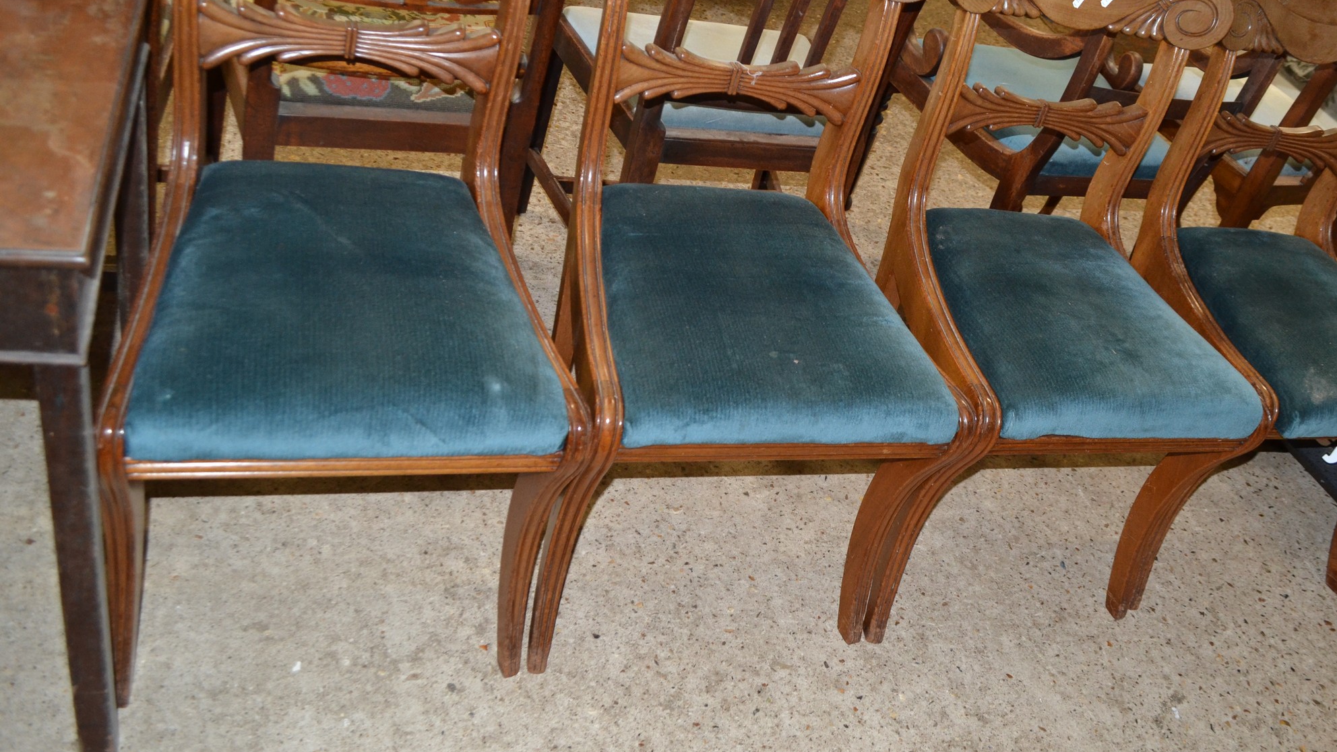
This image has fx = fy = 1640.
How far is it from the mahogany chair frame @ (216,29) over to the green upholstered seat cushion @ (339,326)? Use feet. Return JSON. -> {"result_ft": 1.1}
